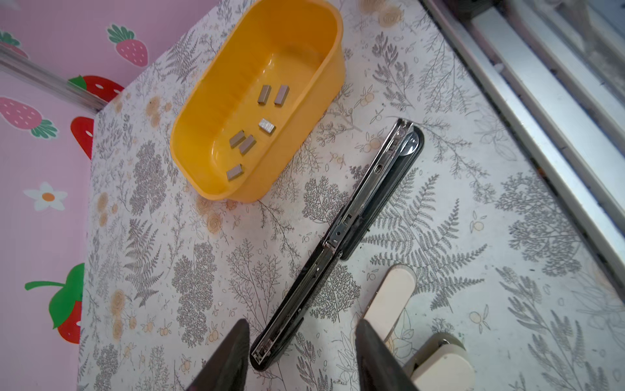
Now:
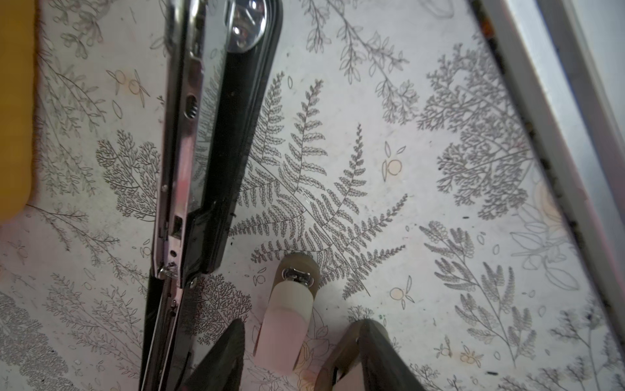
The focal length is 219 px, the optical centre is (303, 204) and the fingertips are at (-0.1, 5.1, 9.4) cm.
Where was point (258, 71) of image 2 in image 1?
[406, 164]
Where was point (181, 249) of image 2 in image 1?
[345, 233]
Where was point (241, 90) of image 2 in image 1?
[395, 170]
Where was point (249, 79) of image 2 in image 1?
[400, 167]
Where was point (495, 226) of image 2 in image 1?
[557, 283]
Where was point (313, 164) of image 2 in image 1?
[425, 213]
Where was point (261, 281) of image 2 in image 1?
[372, 278]
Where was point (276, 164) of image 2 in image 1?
[403, 208]
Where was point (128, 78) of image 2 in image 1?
[338, 156]
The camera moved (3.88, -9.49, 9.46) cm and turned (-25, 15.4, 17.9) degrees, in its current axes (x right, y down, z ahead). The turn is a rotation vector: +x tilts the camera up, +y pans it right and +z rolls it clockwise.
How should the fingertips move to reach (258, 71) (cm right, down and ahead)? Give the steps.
In image 1: (406, 164)
Lens distortion: small
Without the rotation = (406, 164) rotated by (25, -15.4, -17.9) degrees = (320, 31)
Shift in x = 320 − 258 = 62 px
Pixels from centre = 320 − 303 = 17 px
Depth = (focal length × move right − pixels from centre × move ahead) ÷ shift = (219 × 3.88 − 17 × 9.46) ÷ 62 = (849.72 − 160.82) ÷ 62 = 688.9 ÷ 62 = 11.1 cm
Right of the camera ≈ -2.3 cm
Down from the camera ≈ -6.3 cm
From the fingertips = (right, down, depth) − fingertips = (-2.3, -6.3, 11.1) − (-0.1, 5.1, 9.4) = (-2.2, -11.4, 1.7) cm
If I closed now, would that point be between the fingertips? no
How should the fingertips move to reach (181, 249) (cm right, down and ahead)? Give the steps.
In image 1: (345, 233)
Lens distortion: small
Without the rotation = (345, 233) rotated by (25, -15.4, -17.9) degrees = (278, 131)
Shift in y = 131 − 249 = -118 px
Pixels from centre = 131 − 204 = -73 px
Depth = (focal length × move down − pixels from centre × move ahead) ÷ shift = (219 × (-9.49) − (-73) × 9.46) ÷ (-118) = (-2078.31 − (-690.58)) ÷ (-118) = -1387.73 ÷ (-118) = 11.8 cm
Right of the camera ≈ -6.6 cm
Down from the camera ≈ 2.2 cm
From the fingertips = (right, down, depth) − fingertips = (-6.6, 2.2, 11.8) − (-0.1, 5.1, 9.4) = (-6.5, -2.9, 2.4) cm
If I closed now, would that point be between the fingertips? no
